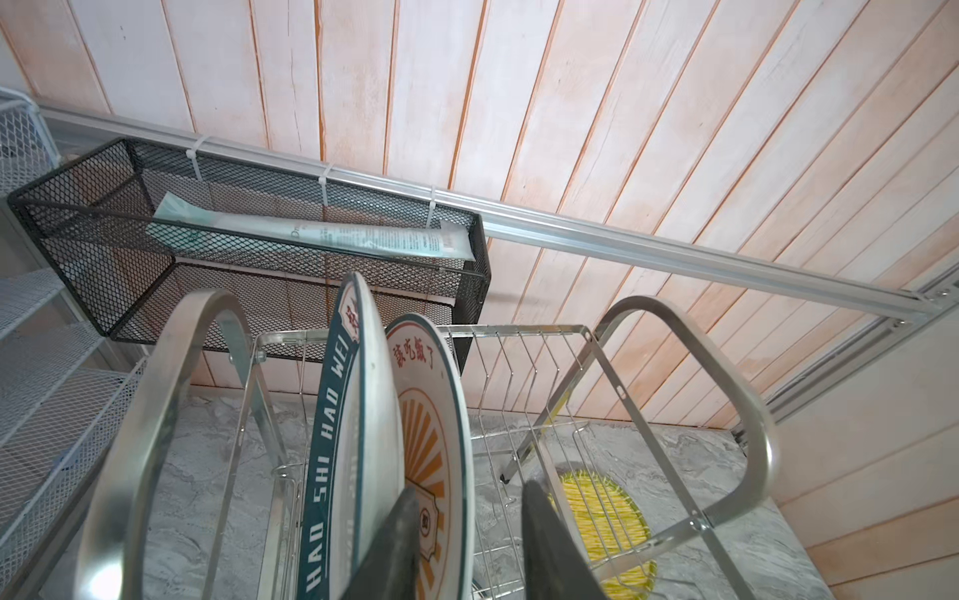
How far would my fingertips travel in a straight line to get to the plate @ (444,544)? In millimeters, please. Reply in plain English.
The plate @ (444,544) sits 20 millimeters from the gripper's fingertips.
